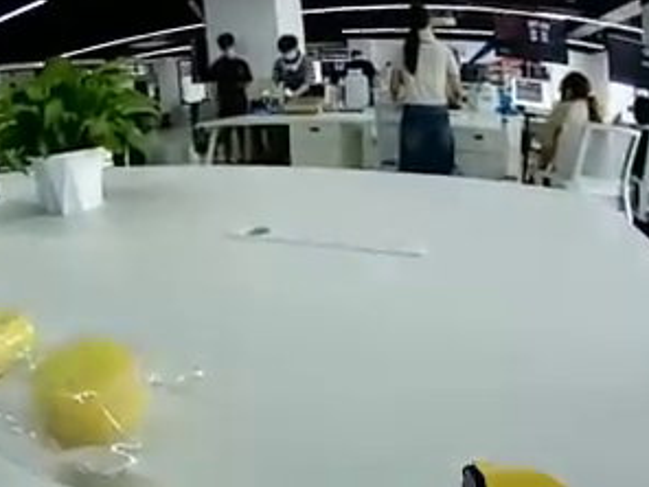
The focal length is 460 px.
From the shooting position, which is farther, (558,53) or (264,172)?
(558,53)

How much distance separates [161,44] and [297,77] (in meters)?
2.384

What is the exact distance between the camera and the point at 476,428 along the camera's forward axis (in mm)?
285

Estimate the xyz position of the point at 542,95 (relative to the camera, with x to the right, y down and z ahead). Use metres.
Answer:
(1.607, -1.024, 2.916)

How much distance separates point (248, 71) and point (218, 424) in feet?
16.598

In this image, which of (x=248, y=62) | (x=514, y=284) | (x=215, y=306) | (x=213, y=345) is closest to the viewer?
(x=213, y=345)

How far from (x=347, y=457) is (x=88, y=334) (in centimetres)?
27.3

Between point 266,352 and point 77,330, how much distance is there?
189 millimetres

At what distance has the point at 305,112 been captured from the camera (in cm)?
384.1

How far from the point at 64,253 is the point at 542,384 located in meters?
0.636

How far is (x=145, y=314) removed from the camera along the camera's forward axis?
1.423 feet

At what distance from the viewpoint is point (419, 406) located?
0.309 m

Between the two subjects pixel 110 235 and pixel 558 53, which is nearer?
pixel 110 235

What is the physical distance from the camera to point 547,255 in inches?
23.94

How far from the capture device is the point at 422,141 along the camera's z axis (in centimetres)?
274.2

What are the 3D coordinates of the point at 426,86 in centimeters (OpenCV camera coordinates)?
(65.7, -92.8, 265.5)

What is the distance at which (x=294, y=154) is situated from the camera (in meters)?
3.367

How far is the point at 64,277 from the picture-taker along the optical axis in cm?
52.4

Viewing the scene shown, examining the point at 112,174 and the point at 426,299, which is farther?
the point at 112,174

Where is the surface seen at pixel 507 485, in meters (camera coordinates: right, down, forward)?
(0.046, 0.053, 0.091)

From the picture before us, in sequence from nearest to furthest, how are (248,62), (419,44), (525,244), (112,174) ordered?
(525,244), (112,174), (419,44), (248,62)

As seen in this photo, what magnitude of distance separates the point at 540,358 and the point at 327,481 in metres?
0.227

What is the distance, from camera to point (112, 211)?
32.99 inches
